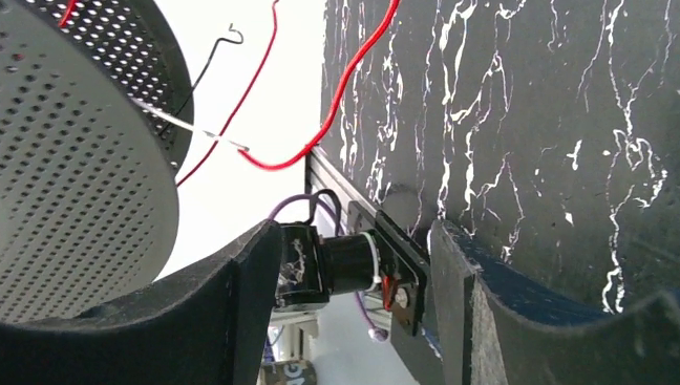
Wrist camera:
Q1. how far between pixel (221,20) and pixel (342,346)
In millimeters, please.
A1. 506mm

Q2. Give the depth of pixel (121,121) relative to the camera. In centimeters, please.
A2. 14.5cm

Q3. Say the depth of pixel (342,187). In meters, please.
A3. 0.635m

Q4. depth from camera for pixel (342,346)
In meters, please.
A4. 0.682m

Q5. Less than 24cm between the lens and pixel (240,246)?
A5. Yes

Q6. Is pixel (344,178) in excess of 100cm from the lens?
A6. No

